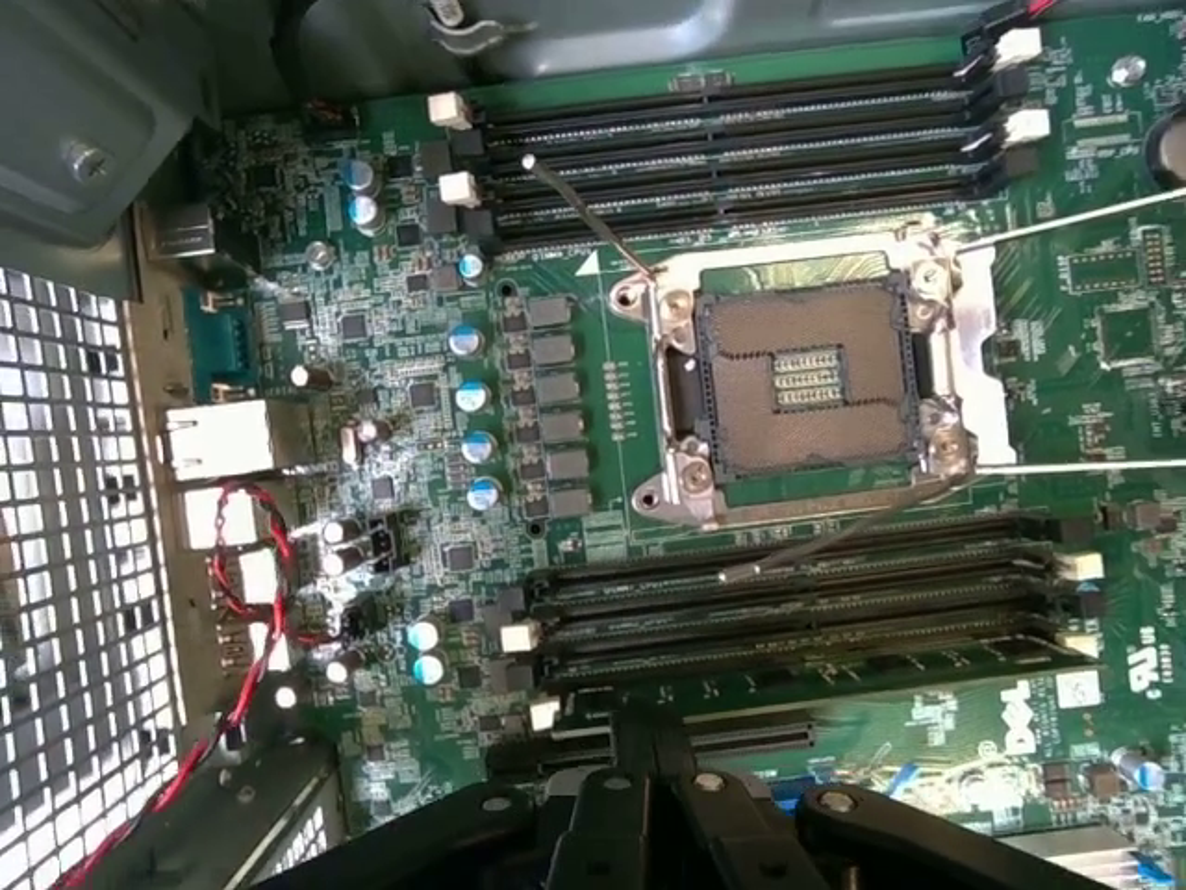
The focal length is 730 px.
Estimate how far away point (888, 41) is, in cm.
19.9
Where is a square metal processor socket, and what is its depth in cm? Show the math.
Position in the image: (810, 375)
Edges: (656, 392), (982, 351)
Size in the image = √((982 − 656)² + (392 − 351)²) = 329 px
Physical size ≈ 8.7 cm
Depth = focal length × physical size ÷ size in the image = 730 × 8.7 ÷ 329 = 19.3 cm
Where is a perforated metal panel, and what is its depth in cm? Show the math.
Position in the image: (75, 555)
Edges: (91, 295), (91, 851)
Size in the image = 851 − 295 = 556 px
Physical size ≈ 11.1 cm
Depth = focal length × physical size ÷ size in the image = 730 × 11.1 ÷ 556 = 14.6 cm
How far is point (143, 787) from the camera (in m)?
0.152
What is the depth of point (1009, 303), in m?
0.203
